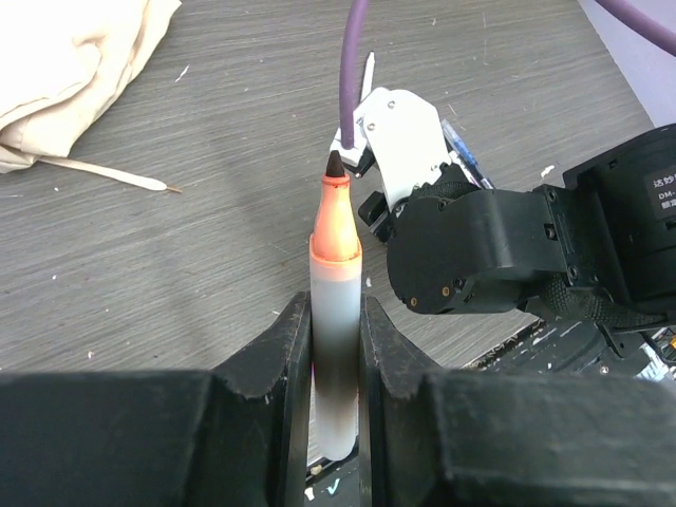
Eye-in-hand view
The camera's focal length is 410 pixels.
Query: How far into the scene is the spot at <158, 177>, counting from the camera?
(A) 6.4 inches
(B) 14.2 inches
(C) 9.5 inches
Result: B
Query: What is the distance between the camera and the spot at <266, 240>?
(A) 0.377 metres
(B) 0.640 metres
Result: A
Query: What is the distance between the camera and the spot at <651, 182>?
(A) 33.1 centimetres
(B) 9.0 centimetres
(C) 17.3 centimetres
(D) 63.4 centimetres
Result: C
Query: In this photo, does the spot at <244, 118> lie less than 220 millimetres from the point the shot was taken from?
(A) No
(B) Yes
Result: A
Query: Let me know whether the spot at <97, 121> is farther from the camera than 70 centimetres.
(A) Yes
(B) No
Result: B
